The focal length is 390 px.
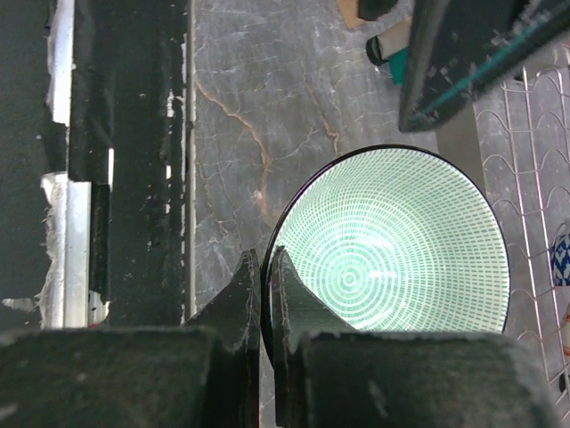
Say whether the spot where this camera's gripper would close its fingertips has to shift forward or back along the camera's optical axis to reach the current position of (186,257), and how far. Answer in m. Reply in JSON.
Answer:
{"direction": "forward", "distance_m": 0.061}

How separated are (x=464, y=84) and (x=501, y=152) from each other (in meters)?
0.350

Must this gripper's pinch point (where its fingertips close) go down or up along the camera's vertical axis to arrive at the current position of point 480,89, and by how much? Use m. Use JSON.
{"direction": "up", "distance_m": 0.051}

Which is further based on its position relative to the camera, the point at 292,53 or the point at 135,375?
the point at 292,53

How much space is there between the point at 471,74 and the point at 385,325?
12.0 cm

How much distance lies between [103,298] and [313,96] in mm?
189

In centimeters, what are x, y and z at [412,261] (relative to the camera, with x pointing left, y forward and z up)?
(-6.0, 18.2, -2.2)

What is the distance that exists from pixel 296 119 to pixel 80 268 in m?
0.163

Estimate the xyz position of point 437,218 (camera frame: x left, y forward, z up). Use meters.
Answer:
(-0.067, 0.172, -0.002)

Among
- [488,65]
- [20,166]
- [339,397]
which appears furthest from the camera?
[20,166]

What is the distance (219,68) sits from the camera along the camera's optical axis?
0.233 meters

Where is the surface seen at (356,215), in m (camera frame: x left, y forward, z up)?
(-0.031, 0.169, -0.001)

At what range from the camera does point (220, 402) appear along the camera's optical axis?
4.3 cm

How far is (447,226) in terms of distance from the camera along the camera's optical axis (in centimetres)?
17.2

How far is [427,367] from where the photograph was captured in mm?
33

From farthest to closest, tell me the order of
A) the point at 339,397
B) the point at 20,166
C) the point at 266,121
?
the point at 266,121, the point at 20,166, the point at 339,397

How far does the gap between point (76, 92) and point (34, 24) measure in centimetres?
3.3

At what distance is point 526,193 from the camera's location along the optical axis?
15.63 inches

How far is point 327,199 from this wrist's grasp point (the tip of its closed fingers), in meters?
0.033

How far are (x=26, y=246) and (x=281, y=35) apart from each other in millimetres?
202

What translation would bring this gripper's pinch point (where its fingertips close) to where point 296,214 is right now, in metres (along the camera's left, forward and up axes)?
(-0.011, -0.007, 0.017)

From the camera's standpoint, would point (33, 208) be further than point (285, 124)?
No

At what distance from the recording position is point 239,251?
0.754 feet

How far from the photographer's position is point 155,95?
0.207 meters

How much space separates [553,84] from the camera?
0.457m

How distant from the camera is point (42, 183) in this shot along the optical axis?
6.65 inches
